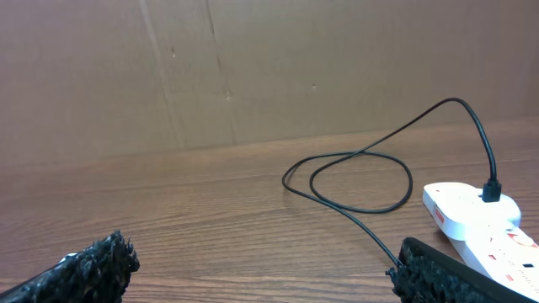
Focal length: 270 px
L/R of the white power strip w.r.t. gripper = right
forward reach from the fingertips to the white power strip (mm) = 141
